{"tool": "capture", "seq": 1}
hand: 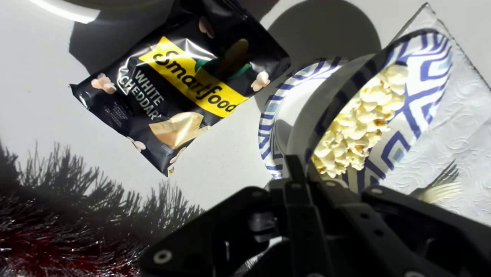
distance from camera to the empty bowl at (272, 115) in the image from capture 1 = 0.278 m
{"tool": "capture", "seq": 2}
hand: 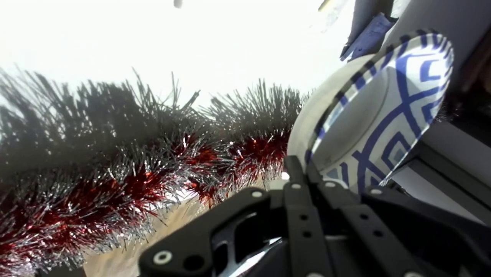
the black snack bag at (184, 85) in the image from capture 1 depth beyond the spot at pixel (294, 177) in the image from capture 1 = 0.099 m
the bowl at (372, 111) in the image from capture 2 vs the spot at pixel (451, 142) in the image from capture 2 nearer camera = the bowl at (372, 111) in the image from capture 2
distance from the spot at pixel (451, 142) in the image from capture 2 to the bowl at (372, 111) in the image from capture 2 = 0.792 m
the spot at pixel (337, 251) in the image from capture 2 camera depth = 0.090 m
